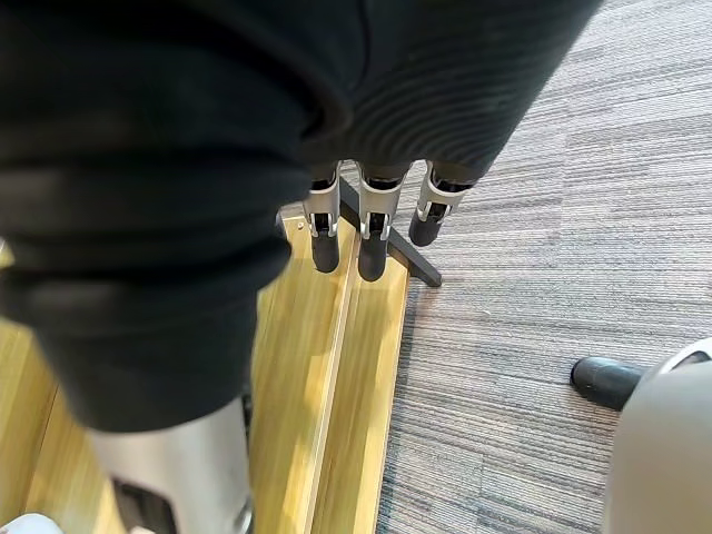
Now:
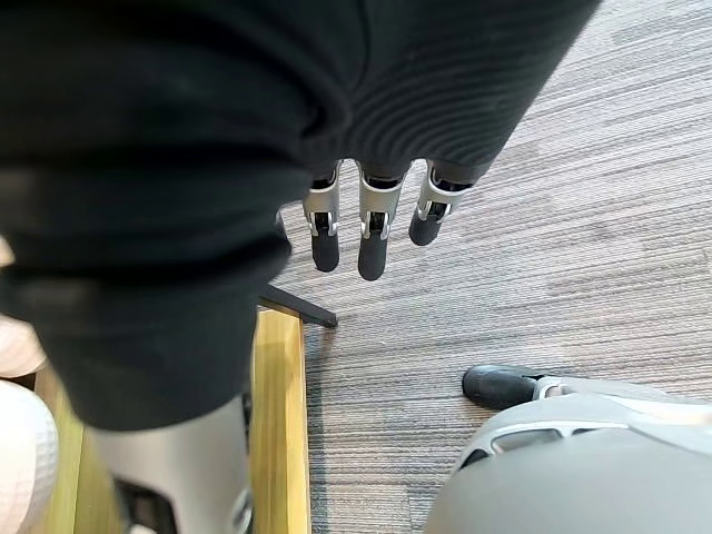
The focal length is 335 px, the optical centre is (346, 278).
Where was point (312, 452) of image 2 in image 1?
[393, 398]
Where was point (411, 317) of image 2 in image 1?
[525, 292]
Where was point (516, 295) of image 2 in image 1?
[664, 288]
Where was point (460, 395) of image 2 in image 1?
[565, 383]
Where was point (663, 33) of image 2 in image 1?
out of view
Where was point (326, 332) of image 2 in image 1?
[428, 290]
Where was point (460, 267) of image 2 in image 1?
[599, 246]
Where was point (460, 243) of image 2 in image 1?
[606, 219]
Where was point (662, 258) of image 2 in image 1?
out of view
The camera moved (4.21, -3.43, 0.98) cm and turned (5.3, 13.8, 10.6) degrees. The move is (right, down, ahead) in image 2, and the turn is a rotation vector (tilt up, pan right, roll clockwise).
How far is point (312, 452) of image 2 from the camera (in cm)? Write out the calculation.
In image 1: (393, 398)
Lens distortion: small
Without the rotation = (393, 398) rotated by (-5.3, -13.8, -10.6) degrees = (337, 429)
Disparity in x = 337 − 312 = 25 px
Pixels from centre = 337 − 346 = -9 px
Depth = (focal length × move right − pixels from centre × move ahead) / disparity = (335 × 4.21 − (-9) × 0.98) / 25 = (1410.35 − (-8.82)) / 25 = 1419.17 / 25 = 56.8 cm
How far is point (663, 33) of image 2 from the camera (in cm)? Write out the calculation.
In image 1: out of view, so can't triangulate
Depth ≈ 51.5 cm
